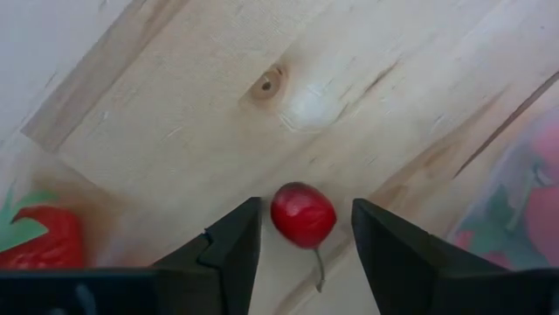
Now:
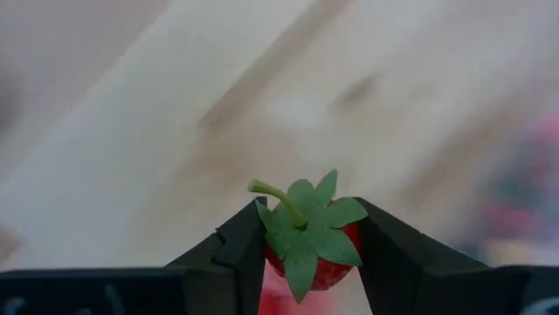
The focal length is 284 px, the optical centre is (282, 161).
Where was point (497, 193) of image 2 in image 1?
[453, 226]
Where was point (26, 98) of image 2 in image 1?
out of view
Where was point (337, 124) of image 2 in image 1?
[218, 143]
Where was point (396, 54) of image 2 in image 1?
[299, 43]
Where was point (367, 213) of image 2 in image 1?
on the gripper
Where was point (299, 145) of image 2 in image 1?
[164, 173]
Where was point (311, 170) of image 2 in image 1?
[186, 204]
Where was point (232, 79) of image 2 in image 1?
[49, 83]
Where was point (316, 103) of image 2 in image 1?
[183, 115]
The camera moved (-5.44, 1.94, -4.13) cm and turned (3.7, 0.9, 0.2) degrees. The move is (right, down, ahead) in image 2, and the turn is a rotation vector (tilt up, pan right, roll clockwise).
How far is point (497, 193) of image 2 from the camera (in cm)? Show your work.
Same point in image 1: (453, 226)
Lens distortion: small
Without the rotation = (453, 226) rotated by (-3.7, -0.9, -0.2) degrees = (450, 244)
Disparity in y = 244 - 193 = 51 px
Pixels from centre = 244 - 161 = 83 px
Depth = (focal length * move down - pixels from centre * move ahead) / disparity = (284 * 1.94 - 83 * (-4.13)) / 51 = (550.96 - (-342.79)) / 51 = 893.75 / 51 = 17.5 cm
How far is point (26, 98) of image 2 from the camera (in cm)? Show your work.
Same point in image 1: out of view, so can't triangulate
Estimated depth ~ 11.9 cm
